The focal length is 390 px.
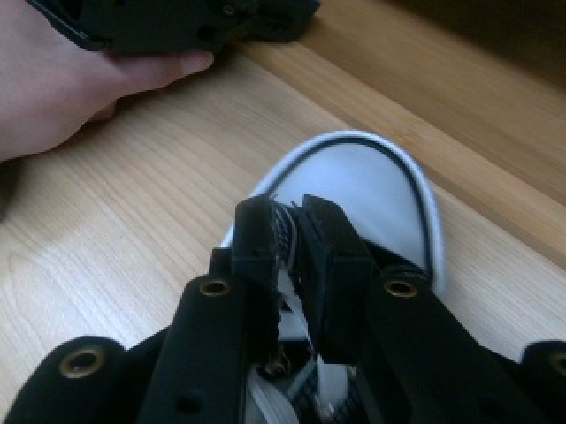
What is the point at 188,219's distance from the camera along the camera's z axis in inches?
7.63

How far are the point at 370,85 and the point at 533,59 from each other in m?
0.085

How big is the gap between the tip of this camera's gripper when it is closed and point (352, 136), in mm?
84

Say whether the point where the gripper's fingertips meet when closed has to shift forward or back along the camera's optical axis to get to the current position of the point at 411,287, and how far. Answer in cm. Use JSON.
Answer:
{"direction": "back", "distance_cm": 3.7}

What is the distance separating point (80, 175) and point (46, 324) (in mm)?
81

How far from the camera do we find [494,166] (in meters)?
0.187

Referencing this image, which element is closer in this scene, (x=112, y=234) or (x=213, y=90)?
(x=112, y=234)

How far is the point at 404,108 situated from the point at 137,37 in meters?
0.132

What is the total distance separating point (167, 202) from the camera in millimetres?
198

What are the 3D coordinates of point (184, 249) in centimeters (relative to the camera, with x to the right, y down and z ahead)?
(-4.9, 1.9, 18.8)

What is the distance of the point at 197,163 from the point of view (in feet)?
0.674

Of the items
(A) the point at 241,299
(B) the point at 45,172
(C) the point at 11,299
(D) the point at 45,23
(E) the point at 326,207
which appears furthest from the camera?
(B) the point at 45,172

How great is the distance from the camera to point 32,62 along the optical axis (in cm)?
15.6

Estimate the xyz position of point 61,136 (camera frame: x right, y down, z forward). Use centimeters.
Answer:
(-10.9, -3.7, 17.8)

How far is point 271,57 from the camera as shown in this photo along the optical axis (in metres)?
0.222

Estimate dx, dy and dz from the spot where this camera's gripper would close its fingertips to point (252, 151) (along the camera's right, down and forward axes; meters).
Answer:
(-0.015, -0.039, 0.094)

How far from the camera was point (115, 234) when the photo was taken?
0.193 m

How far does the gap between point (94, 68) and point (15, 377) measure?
0.486 feet

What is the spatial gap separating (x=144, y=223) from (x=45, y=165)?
0.075 m

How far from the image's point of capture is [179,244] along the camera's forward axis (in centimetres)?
18.9

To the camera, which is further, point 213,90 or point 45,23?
point 213,90

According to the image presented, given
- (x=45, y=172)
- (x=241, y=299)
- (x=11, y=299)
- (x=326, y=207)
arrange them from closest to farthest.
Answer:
(x=241, y=299) → (x=326, y=207) → (x=11, y=299) → (x=45, y=172)

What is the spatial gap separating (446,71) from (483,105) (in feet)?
0.089

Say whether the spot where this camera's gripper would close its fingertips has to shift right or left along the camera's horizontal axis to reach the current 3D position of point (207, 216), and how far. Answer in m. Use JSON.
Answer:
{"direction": "left", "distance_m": 0.037}

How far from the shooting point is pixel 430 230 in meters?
0.162

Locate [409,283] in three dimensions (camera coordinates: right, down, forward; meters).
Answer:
(0.024, 0.014, 0.077)

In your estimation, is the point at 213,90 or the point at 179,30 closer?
the point at 179,30
